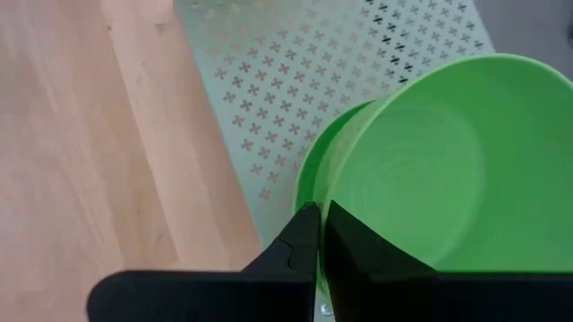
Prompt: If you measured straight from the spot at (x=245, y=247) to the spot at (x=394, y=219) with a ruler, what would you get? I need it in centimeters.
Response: 19.0

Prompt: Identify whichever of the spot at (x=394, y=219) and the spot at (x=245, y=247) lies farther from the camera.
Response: spot at (x=245, y=247)

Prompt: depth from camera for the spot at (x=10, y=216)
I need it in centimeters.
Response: 26.5

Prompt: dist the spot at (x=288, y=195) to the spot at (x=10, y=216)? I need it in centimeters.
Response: 27.2

